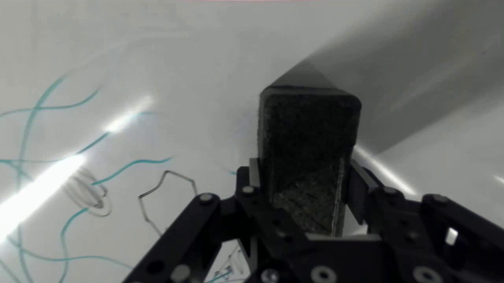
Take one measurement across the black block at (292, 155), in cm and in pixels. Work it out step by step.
Actual span ≈ 4.8 cm
Endpoints: (259, 151), (348, 164)
Span in the image = √((348 − 259)² + (164 − 151)²) = 90 px
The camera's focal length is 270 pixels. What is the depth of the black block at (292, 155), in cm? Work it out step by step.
Distance = focal length × actual span / span in the image = 270 × 4.8 / 90 = 14.4 cm
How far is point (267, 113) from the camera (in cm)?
13.4
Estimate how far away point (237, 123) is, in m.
0.162
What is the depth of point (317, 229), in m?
0.152
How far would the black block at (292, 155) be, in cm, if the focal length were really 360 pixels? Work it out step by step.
Distance = focal length × actual span / span in the image = 360 × 4.8 / 90 = 19.2 cm
